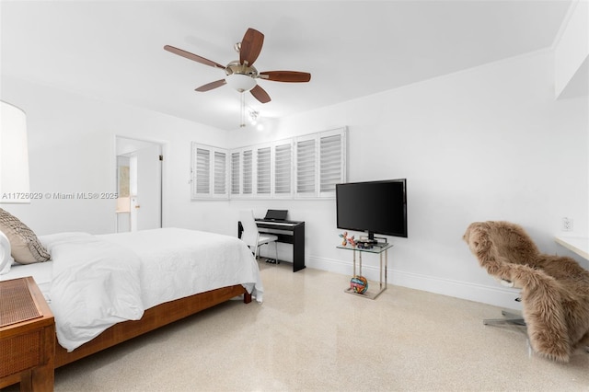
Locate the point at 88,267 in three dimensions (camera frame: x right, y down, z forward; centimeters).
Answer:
(-133, 46, 173)

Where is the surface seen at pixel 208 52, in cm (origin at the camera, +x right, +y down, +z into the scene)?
(-85, -141, 262)

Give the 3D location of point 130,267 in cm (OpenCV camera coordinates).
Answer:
(-117, 51, 190)

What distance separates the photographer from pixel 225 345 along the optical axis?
6.70 ft

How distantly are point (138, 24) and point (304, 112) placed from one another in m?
2.62

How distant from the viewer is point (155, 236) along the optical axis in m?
2.92

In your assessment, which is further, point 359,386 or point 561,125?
point 561,125

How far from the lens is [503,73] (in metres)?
2.78

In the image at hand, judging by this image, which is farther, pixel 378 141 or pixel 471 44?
pixel 378 141

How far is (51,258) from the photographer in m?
2.07

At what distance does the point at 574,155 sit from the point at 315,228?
119 inches

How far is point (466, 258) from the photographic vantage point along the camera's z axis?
298 cm

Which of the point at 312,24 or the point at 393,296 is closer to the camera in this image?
the point at 312,24

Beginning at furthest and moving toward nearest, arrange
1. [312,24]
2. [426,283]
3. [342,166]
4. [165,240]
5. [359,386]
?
1. [342,166]
2. [426,283]
3. [165,240]
4. [312,24]
5. [359,386]

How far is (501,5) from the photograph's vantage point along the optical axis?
2004 mm

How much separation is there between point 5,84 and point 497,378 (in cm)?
531

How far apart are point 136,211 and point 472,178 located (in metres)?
5.22

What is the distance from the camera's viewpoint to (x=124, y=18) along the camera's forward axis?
214cm

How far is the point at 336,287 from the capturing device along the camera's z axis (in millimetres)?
3357

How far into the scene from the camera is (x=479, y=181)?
9.56 feet

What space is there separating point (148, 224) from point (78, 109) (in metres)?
1.97

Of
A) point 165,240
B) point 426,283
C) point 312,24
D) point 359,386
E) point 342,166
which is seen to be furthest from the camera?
point 342,166

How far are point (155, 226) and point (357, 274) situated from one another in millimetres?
3387
